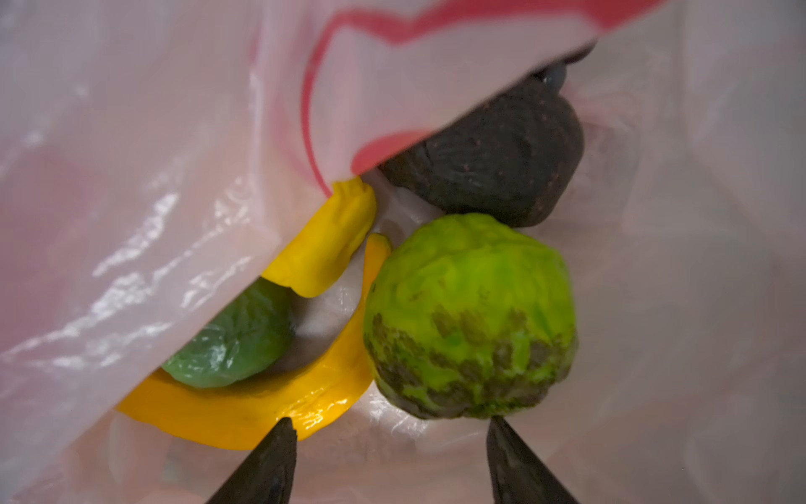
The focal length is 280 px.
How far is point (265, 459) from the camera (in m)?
0.073
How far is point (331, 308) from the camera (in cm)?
15.4
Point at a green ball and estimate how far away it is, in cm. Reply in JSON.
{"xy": [471, 326], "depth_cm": 7.7}
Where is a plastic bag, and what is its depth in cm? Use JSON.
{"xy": [673, 418], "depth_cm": 12.4}
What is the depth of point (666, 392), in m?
0.125
